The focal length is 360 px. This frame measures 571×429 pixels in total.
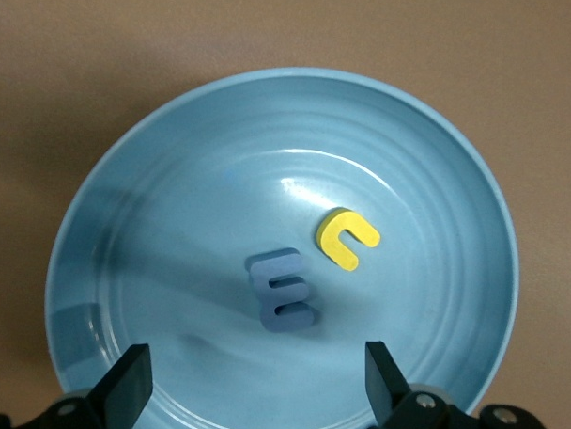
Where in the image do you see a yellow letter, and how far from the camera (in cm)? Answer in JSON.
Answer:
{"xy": [331, 235], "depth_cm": 15.8}

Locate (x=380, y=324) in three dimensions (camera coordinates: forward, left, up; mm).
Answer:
(179, -47, -54)

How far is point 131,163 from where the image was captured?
0.14 metres

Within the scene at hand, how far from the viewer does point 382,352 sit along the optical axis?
0.14m

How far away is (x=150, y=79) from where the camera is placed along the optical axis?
14.7cm

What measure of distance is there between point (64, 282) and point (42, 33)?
0.316 ft

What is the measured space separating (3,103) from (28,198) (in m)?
0.04

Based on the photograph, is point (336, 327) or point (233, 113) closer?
point (233, 113)

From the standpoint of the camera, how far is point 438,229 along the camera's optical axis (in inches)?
6.70

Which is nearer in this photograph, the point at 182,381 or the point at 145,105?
the point at 145,105

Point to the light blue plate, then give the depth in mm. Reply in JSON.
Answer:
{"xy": [149, 222], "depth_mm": 152}

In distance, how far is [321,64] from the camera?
0.509 ft

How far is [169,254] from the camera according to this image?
157 mm

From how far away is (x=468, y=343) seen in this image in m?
0.17

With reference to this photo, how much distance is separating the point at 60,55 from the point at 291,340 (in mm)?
157

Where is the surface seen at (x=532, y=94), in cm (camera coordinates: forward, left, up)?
(17.1, -11.7, 5.7)

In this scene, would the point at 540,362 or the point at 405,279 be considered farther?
the point at 540,362

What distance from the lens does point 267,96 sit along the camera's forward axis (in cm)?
13.8

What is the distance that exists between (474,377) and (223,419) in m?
0.12
